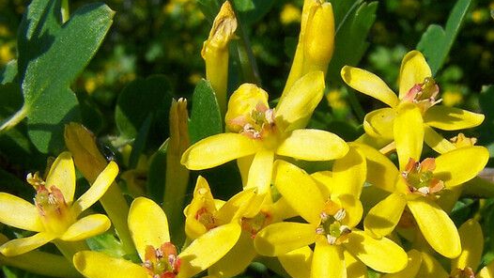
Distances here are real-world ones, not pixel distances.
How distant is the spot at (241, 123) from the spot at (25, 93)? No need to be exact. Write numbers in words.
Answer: one inch
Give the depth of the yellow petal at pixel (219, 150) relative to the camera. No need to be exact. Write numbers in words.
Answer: four inches
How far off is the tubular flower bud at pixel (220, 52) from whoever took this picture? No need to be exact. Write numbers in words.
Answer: four inches
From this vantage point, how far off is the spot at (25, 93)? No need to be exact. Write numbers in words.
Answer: four inches
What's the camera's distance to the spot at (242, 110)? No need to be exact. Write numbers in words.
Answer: four inches
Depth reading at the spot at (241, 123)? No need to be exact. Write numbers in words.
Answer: four inches
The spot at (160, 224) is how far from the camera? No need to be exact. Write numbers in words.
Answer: four inches
